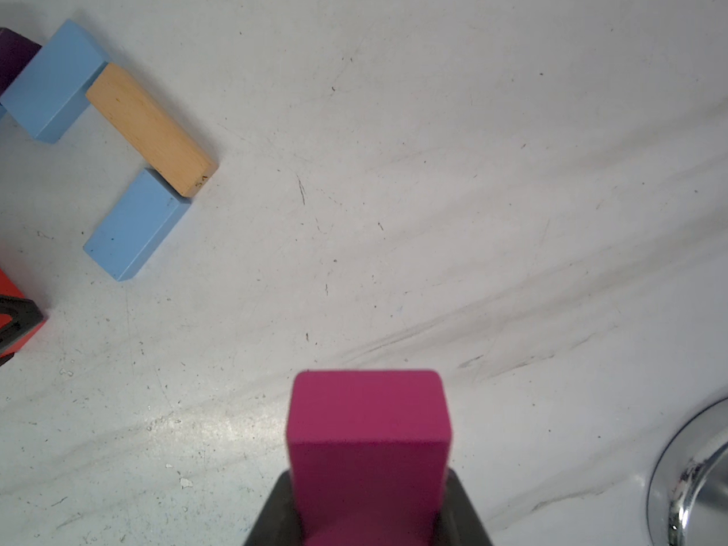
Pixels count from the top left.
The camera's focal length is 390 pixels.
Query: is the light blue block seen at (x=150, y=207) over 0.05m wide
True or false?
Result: false
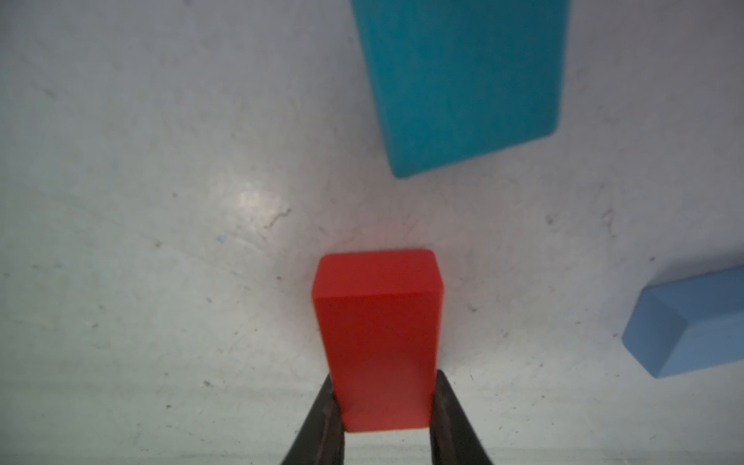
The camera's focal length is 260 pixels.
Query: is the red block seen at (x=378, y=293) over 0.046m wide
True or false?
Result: false
